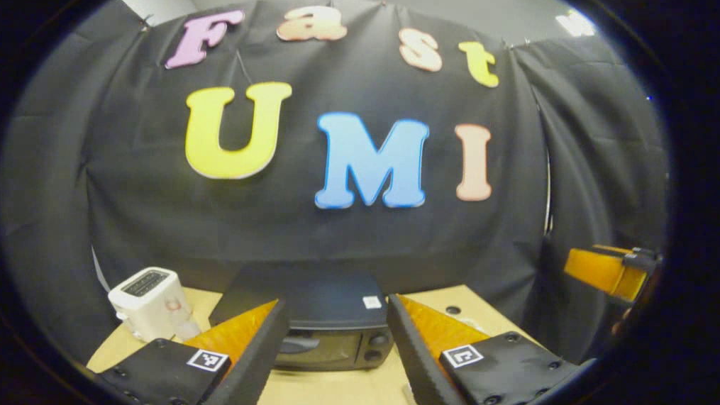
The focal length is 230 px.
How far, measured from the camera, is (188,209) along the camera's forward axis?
0.583m

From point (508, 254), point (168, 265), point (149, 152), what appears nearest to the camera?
point (149, 152)

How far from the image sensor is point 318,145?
0.657 meters

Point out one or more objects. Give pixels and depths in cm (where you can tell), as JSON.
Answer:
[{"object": "oven", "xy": [331, 336]}, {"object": "black cloth wall", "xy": [331, 238], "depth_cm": 71.1}, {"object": "white toaster", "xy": [151, 302]}]

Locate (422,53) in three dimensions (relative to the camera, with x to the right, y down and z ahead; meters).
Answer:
(0.265, -0.645, 0.675)

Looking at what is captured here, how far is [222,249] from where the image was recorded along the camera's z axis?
24.94 inches

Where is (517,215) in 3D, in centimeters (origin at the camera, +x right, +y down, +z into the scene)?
(75.6, 7.3, 89.1)

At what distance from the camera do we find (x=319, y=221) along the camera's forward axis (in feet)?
2.276

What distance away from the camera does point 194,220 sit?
1.947 ft

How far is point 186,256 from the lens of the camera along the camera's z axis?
1.986 feet

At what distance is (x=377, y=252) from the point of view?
0.756 m

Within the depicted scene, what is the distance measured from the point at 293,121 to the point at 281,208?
12.10 inches

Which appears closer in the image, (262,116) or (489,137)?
(262,116)

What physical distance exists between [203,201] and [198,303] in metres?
0.390

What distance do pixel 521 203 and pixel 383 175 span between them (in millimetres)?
717

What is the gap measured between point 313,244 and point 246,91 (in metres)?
0.607

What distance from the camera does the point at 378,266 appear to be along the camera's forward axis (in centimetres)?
76.7

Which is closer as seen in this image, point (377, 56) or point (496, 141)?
point (377, 56)
